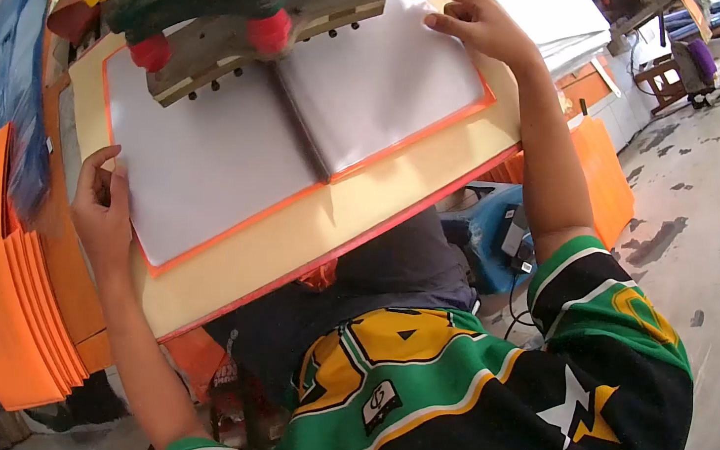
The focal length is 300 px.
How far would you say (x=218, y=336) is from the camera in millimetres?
585

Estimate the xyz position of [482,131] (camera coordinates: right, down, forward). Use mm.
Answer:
(157, -117, 352)

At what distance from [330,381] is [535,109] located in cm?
41.8

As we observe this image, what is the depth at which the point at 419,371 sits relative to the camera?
269 millimetres

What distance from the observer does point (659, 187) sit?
0.729 m

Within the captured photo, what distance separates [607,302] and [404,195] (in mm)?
247

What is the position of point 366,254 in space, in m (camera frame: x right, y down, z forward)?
(0.011, 0.050, 0.510)

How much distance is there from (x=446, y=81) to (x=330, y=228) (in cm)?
22.6

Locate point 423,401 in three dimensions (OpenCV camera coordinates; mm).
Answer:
(53, 156, 229)

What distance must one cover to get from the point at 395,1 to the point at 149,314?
20.68 inches

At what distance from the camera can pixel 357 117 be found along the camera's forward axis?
0.326 meters

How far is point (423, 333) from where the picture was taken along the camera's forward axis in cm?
33.9

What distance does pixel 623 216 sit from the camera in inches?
27.13

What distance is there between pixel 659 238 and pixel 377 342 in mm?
823

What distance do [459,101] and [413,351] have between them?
0.303 metres

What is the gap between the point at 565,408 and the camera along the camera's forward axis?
0.153 meters

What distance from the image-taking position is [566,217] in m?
0.324

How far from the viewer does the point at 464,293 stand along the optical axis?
50.5cm
